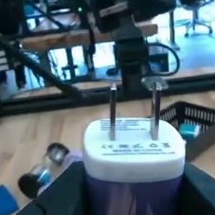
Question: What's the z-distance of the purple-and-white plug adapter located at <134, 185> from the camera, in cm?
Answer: The camera is 9.1 cm from the purple-and-white plug adapter located at <134, 185>.

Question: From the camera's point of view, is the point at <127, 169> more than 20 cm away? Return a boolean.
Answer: false

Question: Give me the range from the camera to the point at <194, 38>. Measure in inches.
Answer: Depth: 175.5 in.

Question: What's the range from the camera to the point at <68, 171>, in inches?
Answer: 3.8 in, roughly.

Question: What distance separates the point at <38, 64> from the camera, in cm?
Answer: It's 74.7 cm away.

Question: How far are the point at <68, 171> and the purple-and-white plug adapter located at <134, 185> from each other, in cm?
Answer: Somewhere around 2.1 cm.

